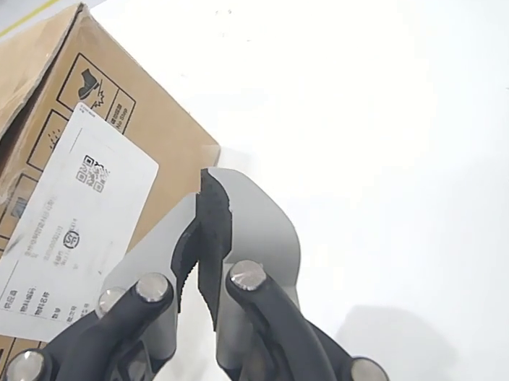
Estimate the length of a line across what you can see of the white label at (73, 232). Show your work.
Real size ~ 12.6 cm
Edges: (21, 337), (122, 135)
Size in the image = sqrt((122 - 21)**2 + (337 - 135)**2) = 226 px
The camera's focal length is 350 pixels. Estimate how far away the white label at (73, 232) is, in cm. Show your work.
Depth = focal length * real size / size in the image = 350 * 12.6 / 226 = 19.5 cm
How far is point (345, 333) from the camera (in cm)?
20.1
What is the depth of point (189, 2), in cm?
44.9
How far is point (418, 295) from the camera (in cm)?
18.8
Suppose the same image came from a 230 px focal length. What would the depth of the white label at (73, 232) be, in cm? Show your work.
Depth = focal length * real size / size in the image = 230 * 12.6 / 226 = 12.8 cm
